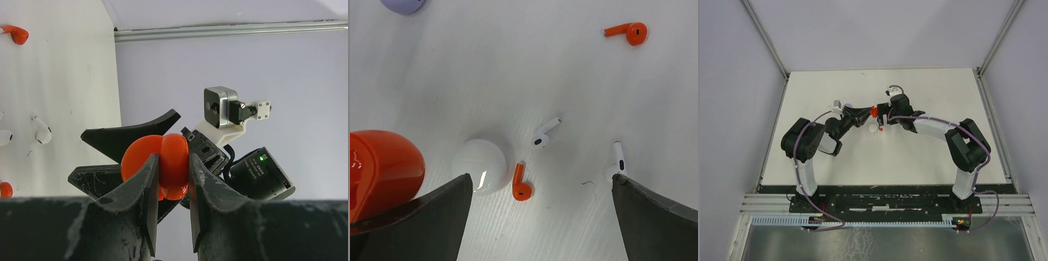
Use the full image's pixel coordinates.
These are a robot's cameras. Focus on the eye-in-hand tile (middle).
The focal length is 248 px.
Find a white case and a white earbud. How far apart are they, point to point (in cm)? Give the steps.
White case: at (480, 166), depth ≈ 20.4 cm
White earbud: at (544, 130), depth ≈ 20.8 cm
Offset in the image plane ≈ 6.0 cm
Depth offset = 20.8 - 20.4 = 0.4 cm
Straight-line distance = sqrt(offset in the image plane^2 + depth offset^2) = sqrt(6.0^2 + 0.4^2) = 6.0 cm
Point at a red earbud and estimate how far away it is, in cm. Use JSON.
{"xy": [521, 183], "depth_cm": 21.2}
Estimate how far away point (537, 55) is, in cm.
21.3
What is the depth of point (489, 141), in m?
0.212
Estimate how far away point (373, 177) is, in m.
0.082
